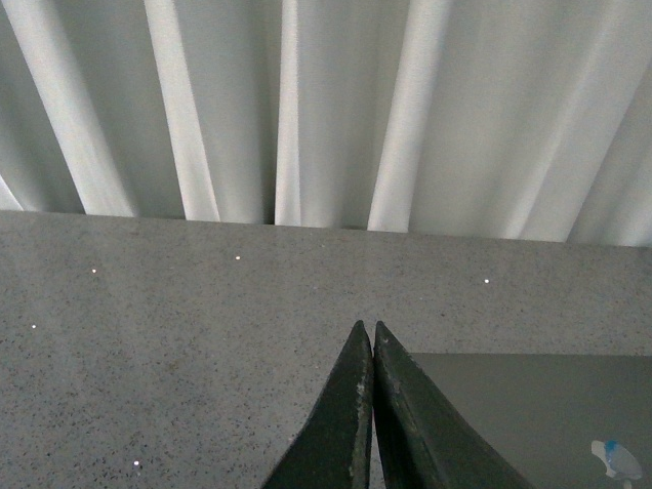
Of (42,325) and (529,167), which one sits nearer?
(42,325)

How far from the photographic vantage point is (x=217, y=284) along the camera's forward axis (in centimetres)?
46.6

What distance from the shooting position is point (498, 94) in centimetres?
48.5

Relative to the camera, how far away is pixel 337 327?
41.7 centimetres

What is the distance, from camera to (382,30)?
1.512 feet

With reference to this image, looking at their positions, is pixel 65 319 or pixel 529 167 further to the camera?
pixel 529 167

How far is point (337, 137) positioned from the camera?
508 mm

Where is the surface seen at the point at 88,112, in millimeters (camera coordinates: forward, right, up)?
(483, -281, 157)

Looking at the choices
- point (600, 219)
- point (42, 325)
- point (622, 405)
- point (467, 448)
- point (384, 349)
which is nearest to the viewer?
point (467, 448)

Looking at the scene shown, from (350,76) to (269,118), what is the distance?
117mm

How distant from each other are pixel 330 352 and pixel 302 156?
239mm

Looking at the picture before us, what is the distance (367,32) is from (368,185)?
19.1cm

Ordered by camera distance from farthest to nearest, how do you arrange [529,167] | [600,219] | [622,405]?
1. [600,219]
2. [529,167]
3. [622,405]

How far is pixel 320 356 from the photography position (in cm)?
38.6

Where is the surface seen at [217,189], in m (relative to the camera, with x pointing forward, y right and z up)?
(0.539, -0.142, 0.073)

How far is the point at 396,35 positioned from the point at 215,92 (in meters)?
0.212

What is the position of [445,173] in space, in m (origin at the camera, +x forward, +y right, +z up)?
(0.546, 0.159, 0.094)

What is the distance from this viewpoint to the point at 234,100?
477 mm

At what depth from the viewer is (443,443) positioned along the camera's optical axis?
0.062 metres

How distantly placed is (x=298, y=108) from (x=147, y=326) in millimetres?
283

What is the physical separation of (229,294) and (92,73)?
299 mm

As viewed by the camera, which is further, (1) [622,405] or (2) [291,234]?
(2) [291,234]

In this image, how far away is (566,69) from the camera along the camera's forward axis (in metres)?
0.456
